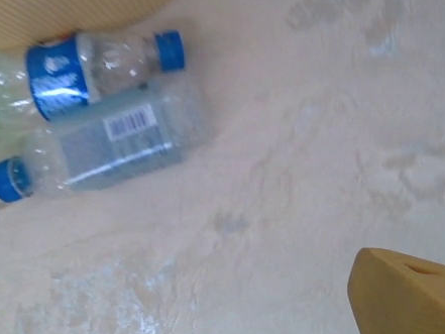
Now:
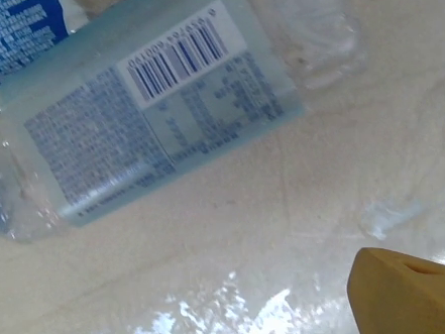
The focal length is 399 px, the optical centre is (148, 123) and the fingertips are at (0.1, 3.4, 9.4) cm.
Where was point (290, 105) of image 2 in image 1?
[170, 151]
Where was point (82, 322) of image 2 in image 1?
[59, 262]
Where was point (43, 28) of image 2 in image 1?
[77, 98]
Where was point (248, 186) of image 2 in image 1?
[163, 197]
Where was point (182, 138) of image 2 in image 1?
[124, 156]
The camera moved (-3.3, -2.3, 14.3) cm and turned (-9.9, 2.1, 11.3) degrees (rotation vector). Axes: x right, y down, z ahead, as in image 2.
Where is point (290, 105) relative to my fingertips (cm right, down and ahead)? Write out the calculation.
Match in image 1: (170, 151)
Lens distortion: small
Corrected for the turn = (170, 151) rotated by (9.9, -2.1, -11.3) degrees = (154, 79)
Parallax in x = 154 - 290 = -136 px
Pixels from centre = 154 - 148 = 6 px
Depth = (focal length × move right - pixels from centre × move ahead) / parallax = (399 × (-3.3) - 6 × 14.3) / (-136) = (-1316.7 - 85.8) / (-136) = -1402.5 / (-136) = 10.3 cm
Right of the camera = (x - centre x) × depth / focal length = (290 - 148) × 10.3 / 399 = 3.7 cm
Down from the camera = (y - centre y) × depth / focal length = (105 - 123) × 10.3 / 399 = -0.5 cm
Offset = (right, down, depth) - fingertips = (3.7, -0.5, 10.3) - (0.1, 3.4, 9.4) = (3.6, -3.9, 0.9) cm
Between the fingers? no
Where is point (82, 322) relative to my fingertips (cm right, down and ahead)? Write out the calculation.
Match in image 1: (59, 262)
Lens distortion: small
Corrected for the turn = (59, 262) rotated by (9.9, -2.1, -11.3) degrees = (69, 205)
Parallax in y = 205 - 322 = -117 px
Pixels from centre = 205 - 123 = 82 px
Depth = (focal length × move down - pixels from centre × move ahead) / parallax = (399 × (-2.3) - 82 × 14.3) / (-117) = (-917.7 - 1172.6) / (-117) = -2090.3 / (-117) = 17.9 cm
Right of the camera = (x - centre x) × depth / focal length = (82 - 148) × 17.9 / 399 = -3.0 cm
Down from the camera = (y - centre y) × depth / focal length = (322 - 123) × 17.9 / 399 = 8.9 cm
Offset = (right, down, depth) - fingertips = (-3.0, 8.9, 17.9) - (0.1, 3.4, 9.4) = (-3.1, 5.5, 8.5) cm
Between the fingers? no
